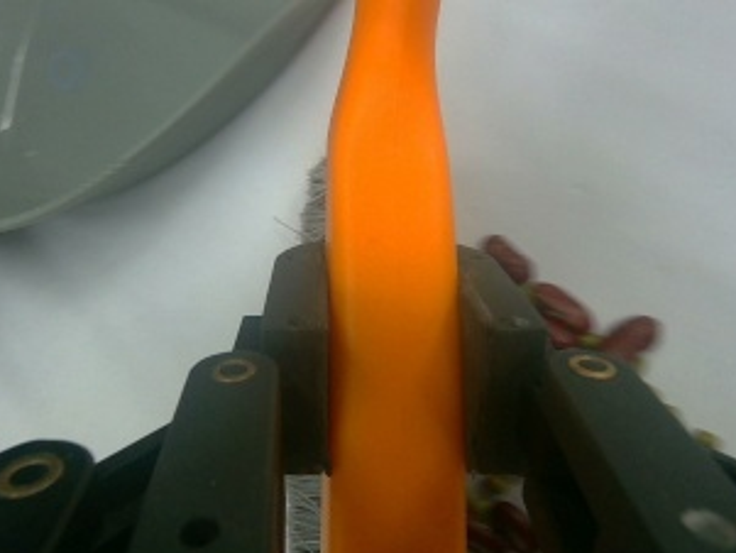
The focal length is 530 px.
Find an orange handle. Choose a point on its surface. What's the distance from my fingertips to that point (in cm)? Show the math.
Where the fingertips would meet: at (383, 324), depth ≈ 11.2 cm
Orange handle: at (394, 512), depth ≈ 8.0 cm
Ahead = object depth − fingertip depth = 8.0 − 11.2 = -3.2 cm
Right of the fingertips ≈ -0.1 cm
Down from the fingertips ≈ 2.7 cm
Total distance = √(ahead² + right² + down²) = √((-3.2)² + (-0.1)² + 2.7²) = 4.2 cm
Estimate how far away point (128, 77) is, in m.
0.196
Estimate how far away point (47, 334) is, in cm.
18.5
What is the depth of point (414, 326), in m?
0.082
